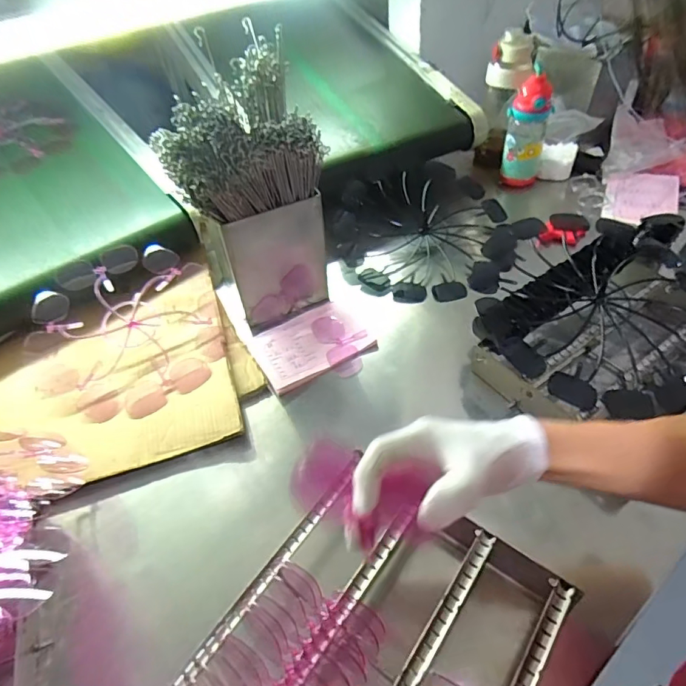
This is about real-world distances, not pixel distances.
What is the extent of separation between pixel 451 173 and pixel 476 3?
1.839 ft

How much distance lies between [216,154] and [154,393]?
1.110 feet

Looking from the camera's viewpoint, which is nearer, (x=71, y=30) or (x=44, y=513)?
(x=44, y=513)

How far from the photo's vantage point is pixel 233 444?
0.629 m

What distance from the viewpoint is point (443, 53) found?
4.133 feet

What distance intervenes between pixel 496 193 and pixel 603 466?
2.488 ft

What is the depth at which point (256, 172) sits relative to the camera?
0.557m

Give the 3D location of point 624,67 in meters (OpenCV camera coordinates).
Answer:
(0.626, -0.613, 1.054)

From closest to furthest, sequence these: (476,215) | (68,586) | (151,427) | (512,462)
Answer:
(512,462)
(68,586)
(151,427)
(476,215)

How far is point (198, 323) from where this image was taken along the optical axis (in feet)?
2.399

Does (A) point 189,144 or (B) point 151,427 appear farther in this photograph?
(B) point 151,427

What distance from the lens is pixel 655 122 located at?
1052 millimetres

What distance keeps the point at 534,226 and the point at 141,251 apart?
0.654m

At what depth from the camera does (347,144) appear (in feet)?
3.055

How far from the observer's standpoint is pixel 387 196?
2.985 feet

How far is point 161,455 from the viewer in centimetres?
61.4

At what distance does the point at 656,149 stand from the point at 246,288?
92.7 centimetres

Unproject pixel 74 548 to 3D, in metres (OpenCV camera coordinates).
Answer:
(-0.313, 0.240, 0.553)

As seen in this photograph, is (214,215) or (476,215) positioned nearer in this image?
(214,215)

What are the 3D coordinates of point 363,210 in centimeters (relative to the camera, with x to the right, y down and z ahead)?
(3.8, -24.6, 88.4)

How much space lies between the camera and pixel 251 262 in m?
0.710

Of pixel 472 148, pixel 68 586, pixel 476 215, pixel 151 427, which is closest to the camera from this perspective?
pixel 68 586

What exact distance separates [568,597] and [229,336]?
0.550m
